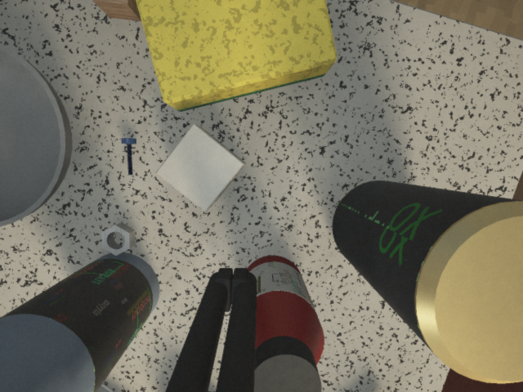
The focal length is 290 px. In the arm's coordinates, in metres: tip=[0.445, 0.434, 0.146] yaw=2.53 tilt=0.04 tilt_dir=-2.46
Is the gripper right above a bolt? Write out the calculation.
Bolt: at (129, 152)
Spot straight below the gripper: (240, 249)
Error right in the image ≈ -0.077 m
Error up in the image ≈ 0.071 m
Image right, in the arm's axes = (cos(yaw), sin(yaw)) = (cos(2.53), sin(2.53)) = (-0.819, 0.574)
Image up, in the arm's axes = (-sin(yaw), cos(yaw)) = (-0.574, -0.819)
Move = error right × image right + error up × image up = -0.077 × (-0.819, 0.574) + 0.071 × (-0.574, -0.819) = (0.022, -0.102) m
New position = tip + move = (0.445, 0.434) + (0.022, -0.102) = (0.467, 0.332) m
Distance to move = √(0.022² + (-0.102)²) = 0.104 m
Lined up (within 0.02 m)? 0.104 ≥ 0.02, so no
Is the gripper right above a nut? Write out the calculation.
Nut: at (111, 242)
Spot straight below the gripper: (240, 249)
Error right in the image ≈ -0.093 m
Error up in the image ≈ 0.007 m
Image right, in the arm's axes = (cos(yaw), sin(yaw)) = (cos(2.53), sin(2.53)) = (-0.819, 0.574)
Image up, in the arm's axes = (-sin(yaw), cos(yaw)) = (-0.574, -0.819)
Move = error right × image right + error up × image up = -0.093 × (-0.819, 0.574) + 0.007 × (-0.574, -0.819) = (0.072, -0.059) m
New position = tip + move = (0.445, 0.434) + (0.072, -0.059) = (0.517, 0.375) m
Distance to move = √(0.072² + (-0.059)²) = 0.093 m
Lined up (within 0.02 m)? 0.093 ≥ 0.02, so no
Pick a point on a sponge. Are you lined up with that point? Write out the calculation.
Sponge: at (234, 46)
Spot straight below the gripper: (240, 249)
Error right in the image ≈ -0.002 m
Error up in the image ≈ 0.133 m
Image right, in the arm's axes = (cos(yaw), sin(yaw)) = (cos(2.53), sin(2.53)) = (-0.819, 0.574)
Image up, in the arm's axes = (-sin(yaw), cos(yaw)) = (-0.574, -0.819)
Move = error right × image right + error up × image up = -0.002 × (-0.819, 0.574) + 0.133 × (-0.574, -0.819) = (-0.075, -0.110) m
New position = tip + move = (0.445, 0.434) + (-0.075, -0.110) = (0.370, 0.324) m
Distance to move = √((-0.075)² + (-0.110)²) = 0.133 m
Lined up (within 0.02 m)? 0.133 ≥ 0.02, so no
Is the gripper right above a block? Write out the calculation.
Block: at (200, 167)
Spot straight below the gripper: (240, 249)
Error right in the image ≈ -0.021 m
Error up in the image ≈ 0.062 m
Image right, in the arm's axes = (cos(yaw), sin(yaw)) = (cos(2.53), sin(2.53)) = (-0.819, 0.574)
Image up, in the arm's axes = (-sin(yaw), cos(yaw)) = (-0.574, -0.819)
Move = error right × image right + error up × image up = -0.021 × (-0.819, 0.574) + 0.062 × (-0.574, -0.819) = (-0.018, -0.063) m
New position = tip + move = (0.445, 0.434) + (-0.018, -0.063) = (0.427, 0.371) m
Distance to move = √((-0.018)² + (-0.063)²) = 0.066 m
Lined up (within 0.02 m)? 0.066 ≥ 0.02, so no
